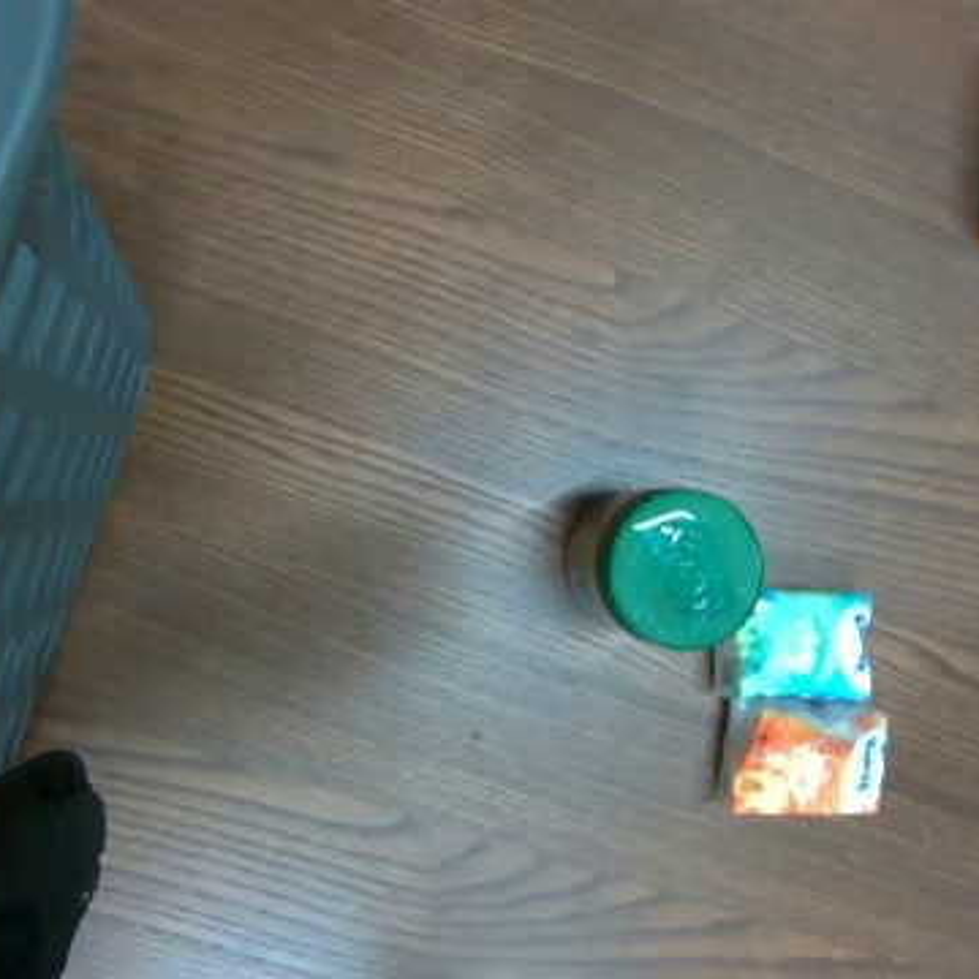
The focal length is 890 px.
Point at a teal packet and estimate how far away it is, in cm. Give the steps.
Position in the image: (789, 654)
Opposite edges: (792, 696), (795, 590)
Span in pixels = √((795 - 792)² + (696 - 590)²) = 106 px
True span ≈ 5.0 cm
Distance = focal length · true span / span in pixels = 890 · 5.0 / 106 = 42.0 cm
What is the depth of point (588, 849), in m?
0.430
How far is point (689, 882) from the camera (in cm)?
43.7
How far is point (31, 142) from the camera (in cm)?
14.1
